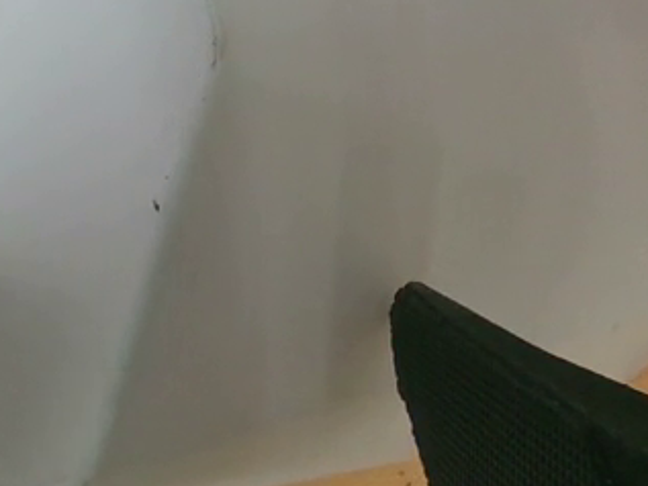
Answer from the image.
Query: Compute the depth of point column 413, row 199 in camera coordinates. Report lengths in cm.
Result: 15.1 cm.
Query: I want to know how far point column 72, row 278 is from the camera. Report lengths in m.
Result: 0.114 m.
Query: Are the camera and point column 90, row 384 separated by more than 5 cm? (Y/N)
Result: Y.
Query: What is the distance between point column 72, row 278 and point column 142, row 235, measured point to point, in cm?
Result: 1.3 cm.
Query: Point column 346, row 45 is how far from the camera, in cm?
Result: 13.0 cm.
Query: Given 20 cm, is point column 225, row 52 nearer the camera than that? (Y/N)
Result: Y.
